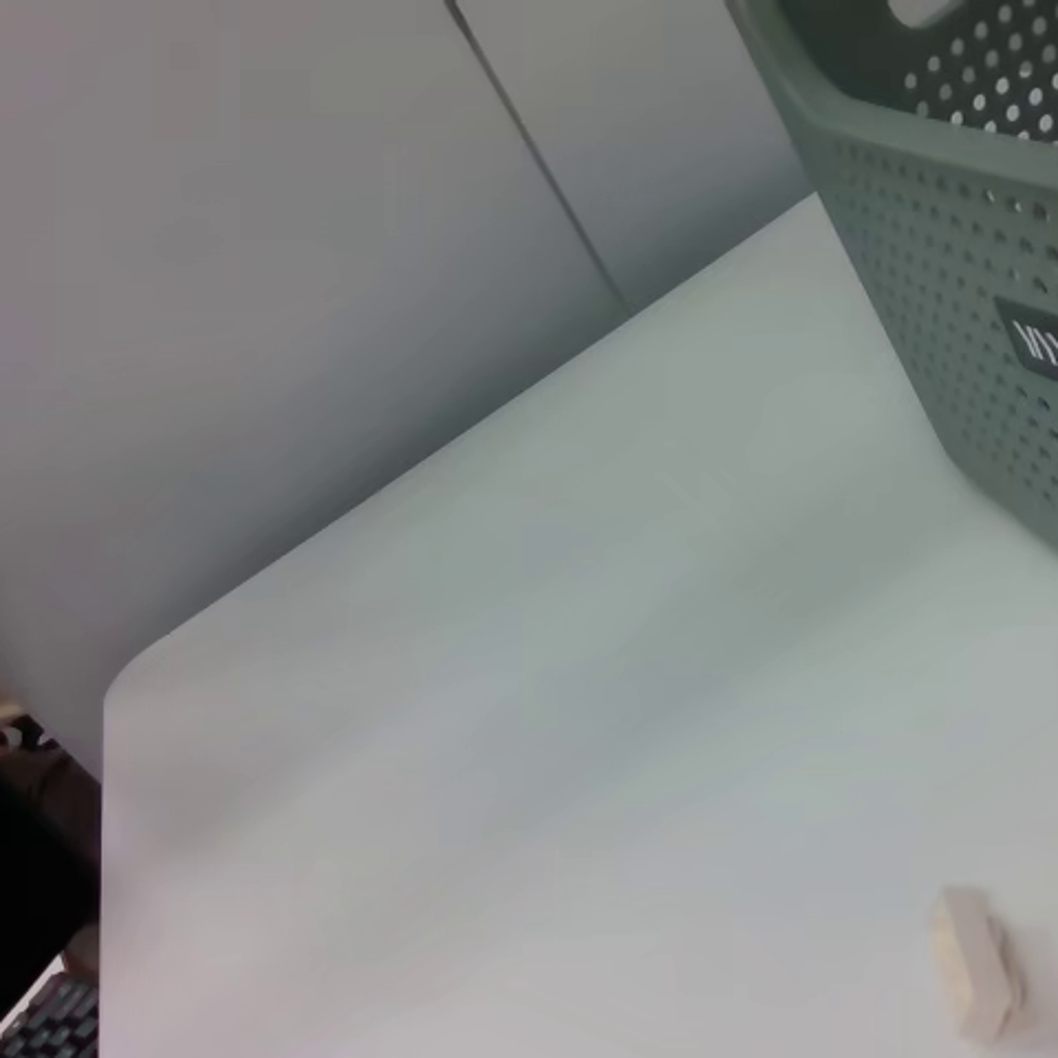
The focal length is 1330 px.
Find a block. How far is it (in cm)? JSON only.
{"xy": [977, 964], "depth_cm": 30.7}
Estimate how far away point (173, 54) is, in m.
0.622
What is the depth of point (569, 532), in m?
0.582
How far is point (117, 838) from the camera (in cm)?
56.9
